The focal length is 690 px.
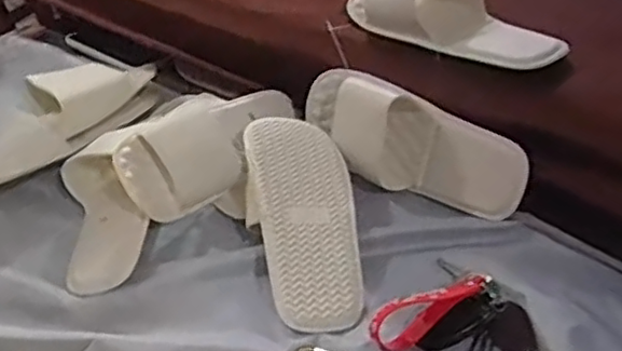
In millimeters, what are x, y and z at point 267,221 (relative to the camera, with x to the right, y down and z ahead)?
(-39, 41, 619)

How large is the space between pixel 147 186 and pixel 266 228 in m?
0.129

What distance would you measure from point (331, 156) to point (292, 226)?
100 mm

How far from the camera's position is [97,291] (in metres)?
0.620

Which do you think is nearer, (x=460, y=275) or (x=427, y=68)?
(x=460, y=275)

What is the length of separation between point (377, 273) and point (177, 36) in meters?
0.419

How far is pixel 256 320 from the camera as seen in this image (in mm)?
593

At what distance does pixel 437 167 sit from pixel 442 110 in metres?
0.056

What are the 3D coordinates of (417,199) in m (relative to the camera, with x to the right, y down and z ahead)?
(0.106, 0.024, 0.697)

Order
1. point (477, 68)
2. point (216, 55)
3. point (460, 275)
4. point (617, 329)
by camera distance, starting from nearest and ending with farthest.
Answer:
point (617, 329) < point (460, 275) < point (477, 68) < point (216, 55)

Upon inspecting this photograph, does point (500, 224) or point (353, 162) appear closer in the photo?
point (500, 224)

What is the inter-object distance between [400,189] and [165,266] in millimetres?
246

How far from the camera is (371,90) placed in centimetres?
69.5

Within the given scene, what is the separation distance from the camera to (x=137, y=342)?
0.572m

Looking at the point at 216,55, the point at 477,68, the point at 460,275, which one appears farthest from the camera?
the point at 216,55

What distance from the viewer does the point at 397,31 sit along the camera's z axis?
2.416 ft

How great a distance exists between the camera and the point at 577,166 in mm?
617

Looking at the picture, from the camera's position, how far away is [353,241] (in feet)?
2.049

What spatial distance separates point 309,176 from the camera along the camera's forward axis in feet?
2.187

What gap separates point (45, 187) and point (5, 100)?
0.723 feet

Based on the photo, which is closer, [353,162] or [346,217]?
[346,217]

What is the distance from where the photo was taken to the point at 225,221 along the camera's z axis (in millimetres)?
685

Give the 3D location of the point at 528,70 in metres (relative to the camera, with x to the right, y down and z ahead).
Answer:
(0.206, -0.099, 0.668)
